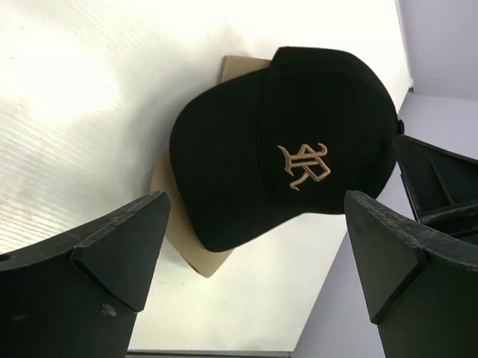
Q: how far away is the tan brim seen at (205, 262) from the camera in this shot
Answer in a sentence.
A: That's 12.3 inches.
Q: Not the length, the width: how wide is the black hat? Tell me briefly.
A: Around 7.9 inches across.
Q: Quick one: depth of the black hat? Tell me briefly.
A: Close to 11.2 inches.
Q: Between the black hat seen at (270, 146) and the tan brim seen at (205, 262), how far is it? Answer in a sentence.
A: That's roughly 5.1 inches.
